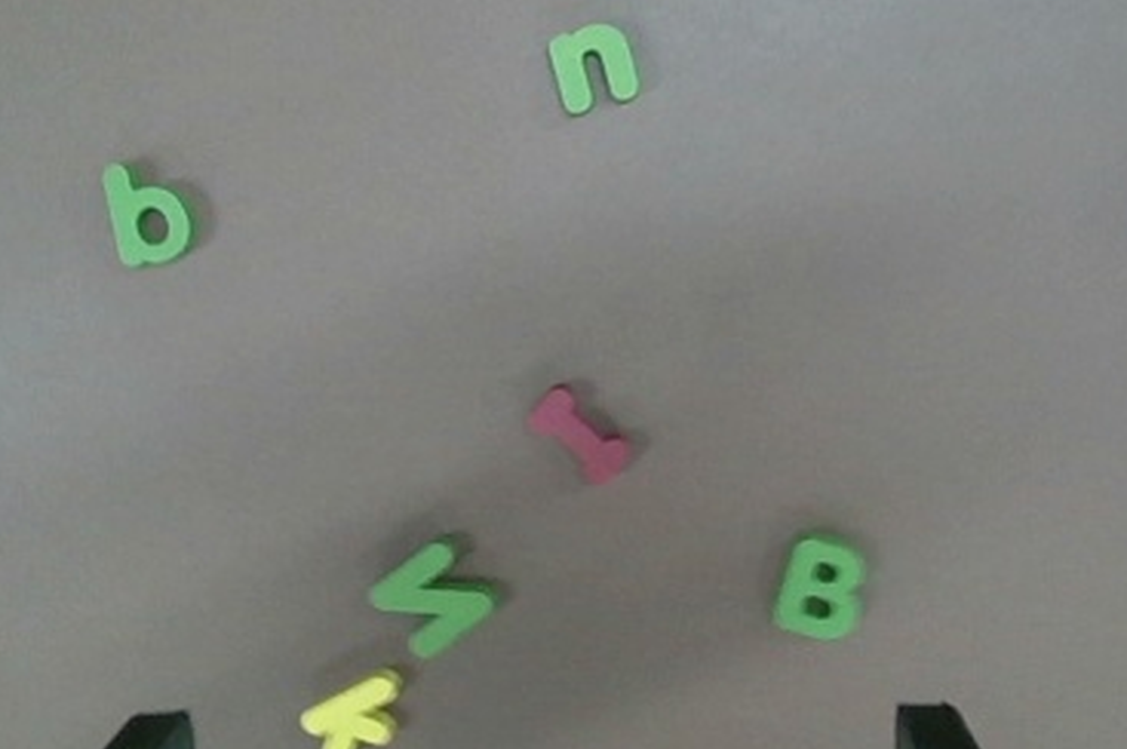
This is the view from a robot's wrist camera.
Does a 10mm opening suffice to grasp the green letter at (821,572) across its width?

no

